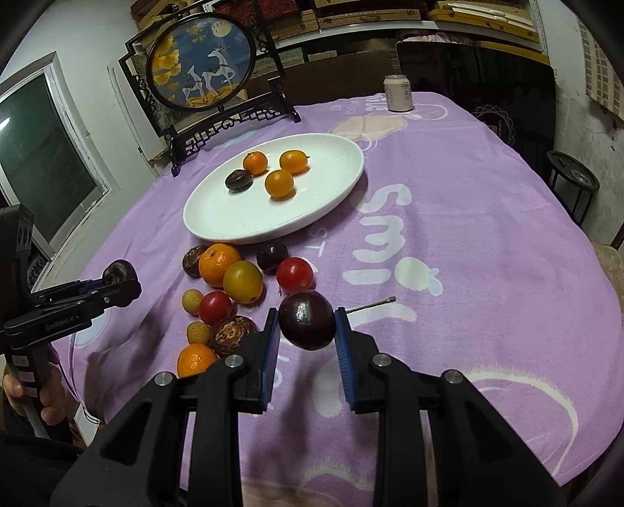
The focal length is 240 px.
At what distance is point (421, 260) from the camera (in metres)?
0.187

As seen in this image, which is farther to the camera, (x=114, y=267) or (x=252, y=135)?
(x=252, y=135)

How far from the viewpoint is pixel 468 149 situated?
279 mm

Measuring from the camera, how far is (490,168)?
237mm

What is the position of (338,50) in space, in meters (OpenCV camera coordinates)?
(0.159, -1.096, 0.926)

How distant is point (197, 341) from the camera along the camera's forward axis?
0.175m

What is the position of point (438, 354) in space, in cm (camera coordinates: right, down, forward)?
(8.6, 6.6, 13.2)

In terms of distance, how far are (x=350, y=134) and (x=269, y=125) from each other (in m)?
0.327

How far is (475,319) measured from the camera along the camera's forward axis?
0.138 meters

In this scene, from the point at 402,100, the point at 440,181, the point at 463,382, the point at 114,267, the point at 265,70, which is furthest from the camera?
the point at 265,70

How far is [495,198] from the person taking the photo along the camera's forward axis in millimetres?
204

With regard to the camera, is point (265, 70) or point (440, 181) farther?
point (265, 70)

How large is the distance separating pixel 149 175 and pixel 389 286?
1.671 meters

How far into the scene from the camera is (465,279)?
162 mm

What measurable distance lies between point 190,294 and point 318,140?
30.0cm

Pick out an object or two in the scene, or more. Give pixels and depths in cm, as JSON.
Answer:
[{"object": "thin stem", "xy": [371, 305], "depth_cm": 17.6}, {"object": "dark purple plum", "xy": [307, 320], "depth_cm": 10.6}, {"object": "drink can", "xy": [398, 94], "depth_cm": 43.2}, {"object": "framed deer screen", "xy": [203, 66], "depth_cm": 44.5}]

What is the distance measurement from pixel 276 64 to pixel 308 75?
676mm

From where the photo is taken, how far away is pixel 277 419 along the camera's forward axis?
5.16 inches
